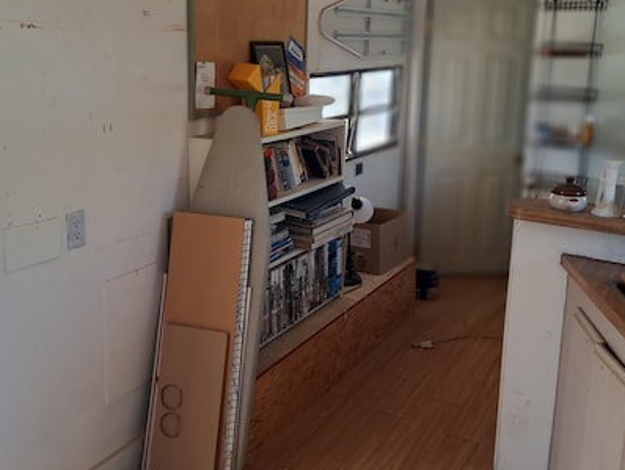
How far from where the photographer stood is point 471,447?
121 inches

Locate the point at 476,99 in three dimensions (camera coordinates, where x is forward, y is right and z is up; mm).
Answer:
(4860, 1149, 947)

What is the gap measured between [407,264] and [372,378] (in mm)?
935

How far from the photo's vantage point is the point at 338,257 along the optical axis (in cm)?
372

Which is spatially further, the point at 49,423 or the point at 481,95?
the point at 481,95

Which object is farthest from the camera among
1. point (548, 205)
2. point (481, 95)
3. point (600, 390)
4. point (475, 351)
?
point (481, 95)

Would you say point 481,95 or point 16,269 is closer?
point 16,269

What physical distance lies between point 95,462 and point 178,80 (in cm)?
145

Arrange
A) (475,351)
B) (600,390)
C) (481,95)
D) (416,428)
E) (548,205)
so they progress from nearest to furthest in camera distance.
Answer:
(600,390) < (548,205) < (416,428) < (475,351) < (481,95)

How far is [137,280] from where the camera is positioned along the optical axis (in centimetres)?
268

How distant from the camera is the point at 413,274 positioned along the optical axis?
4.46 m

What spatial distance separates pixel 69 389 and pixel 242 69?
140 cm

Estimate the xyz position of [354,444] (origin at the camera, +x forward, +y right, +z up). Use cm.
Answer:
(309, 18, -90)

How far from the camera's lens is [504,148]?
16.2 ft

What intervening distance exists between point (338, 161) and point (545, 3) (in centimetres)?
192

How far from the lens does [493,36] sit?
4712 mm

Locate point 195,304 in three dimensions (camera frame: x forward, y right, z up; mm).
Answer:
(2688, -443, -259)

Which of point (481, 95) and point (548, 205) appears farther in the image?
point (481, 95)

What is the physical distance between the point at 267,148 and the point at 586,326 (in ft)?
5.01

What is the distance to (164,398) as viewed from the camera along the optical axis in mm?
2732

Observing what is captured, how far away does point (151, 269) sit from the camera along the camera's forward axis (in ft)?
8.97

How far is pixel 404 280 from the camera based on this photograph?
14.2 ft

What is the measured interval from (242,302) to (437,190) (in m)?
2.78
